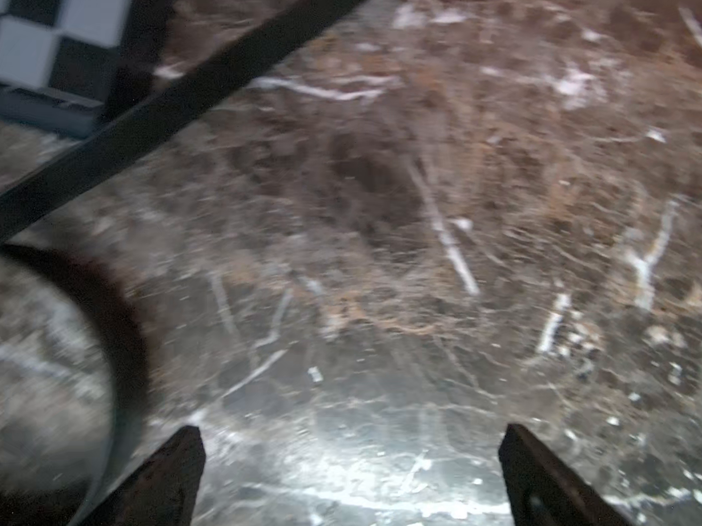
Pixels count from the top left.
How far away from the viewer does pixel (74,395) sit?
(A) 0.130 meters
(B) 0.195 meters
(B)
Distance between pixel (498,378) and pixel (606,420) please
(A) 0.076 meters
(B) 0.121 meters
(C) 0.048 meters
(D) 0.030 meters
(A)
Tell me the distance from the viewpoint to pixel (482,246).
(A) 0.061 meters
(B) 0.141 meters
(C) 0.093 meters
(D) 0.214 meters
(D)
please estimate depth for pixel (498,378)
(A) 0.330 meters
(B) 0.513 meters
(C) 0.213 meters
(C)
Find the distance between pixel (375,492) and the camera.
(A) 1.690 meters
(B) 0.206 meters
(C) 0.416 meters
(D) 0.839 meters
(B)
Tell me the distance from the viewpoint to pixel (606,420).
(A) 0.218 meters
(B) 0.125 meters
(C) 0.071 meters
(A)
